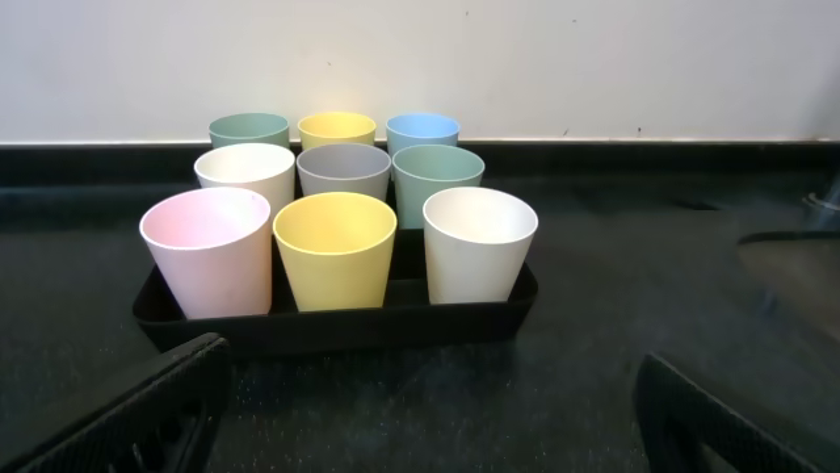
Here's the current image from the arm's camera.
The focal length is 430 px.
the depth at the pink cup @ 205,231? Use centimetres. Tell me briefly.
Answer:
Roughly 28.5 cm from the viewpoint.
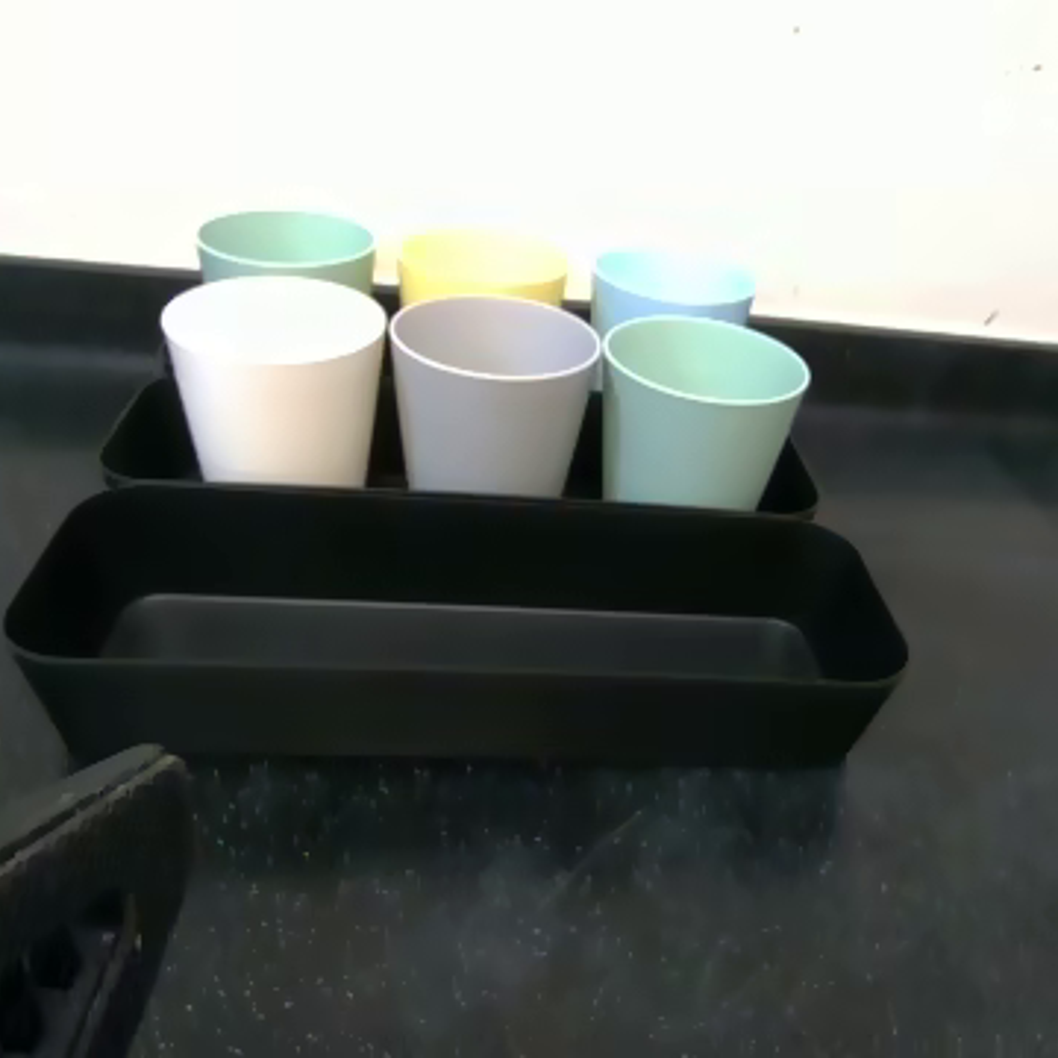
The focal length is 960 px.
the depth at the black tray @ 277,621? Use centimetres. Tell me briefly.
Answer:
Roughly 32.8 cm from the viewpoint.
